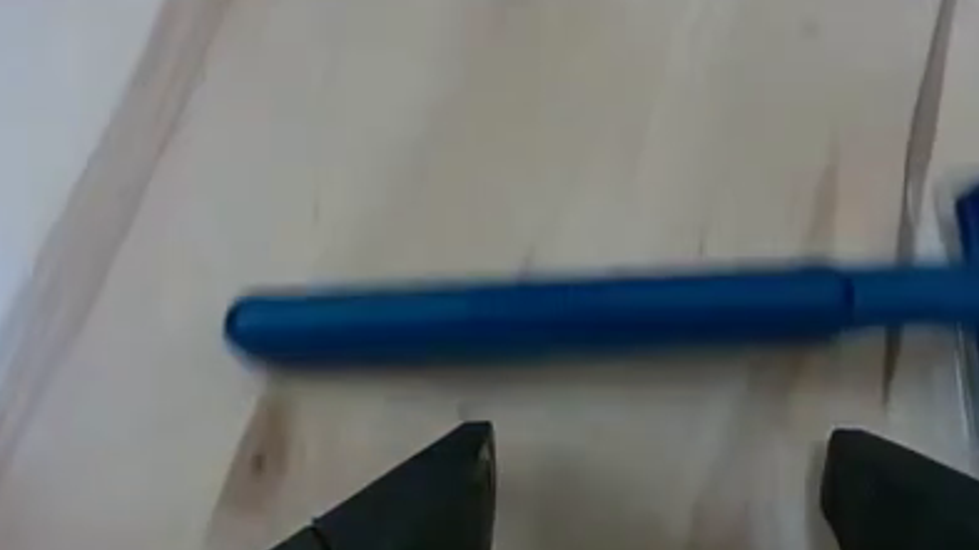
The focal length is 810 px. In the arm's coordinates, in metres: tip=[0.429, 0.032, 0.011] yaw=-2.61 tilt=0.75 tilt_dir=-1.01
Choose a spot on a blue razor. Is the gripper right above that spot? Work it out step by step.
Blue razor: pixel (611, 312)
Spot straight below the gripper: (666, 459)
Gap right in the picture ≈ -0.008 m
Gap up in the picture ≈ 0.015 m
Picture right, in the arm's axes = (cos(yaw), sin(yaw)) = (cos(-2.61), sin(-2.61)) = (-0.862, -0.507)
Picture up, in the arm's axes = (-sin(yaw), cos(yaw)) = (0.507, -0.862)
Move = gap right × picture right + gap up × picture up = -0.008 × (-0.862, -0.507) + 0.015 × (0.507, -0.862) = (0.015, -0.009) m
New position = tip + move = (0.429, 0.032) + (0.015, -0.009) = (0.444, 0.023) m
Length of the move = √(0.015² + (-0.009)²) = 0.017 m
Lined up (within 0.02 m)? 0.017 < 0.02, so yes
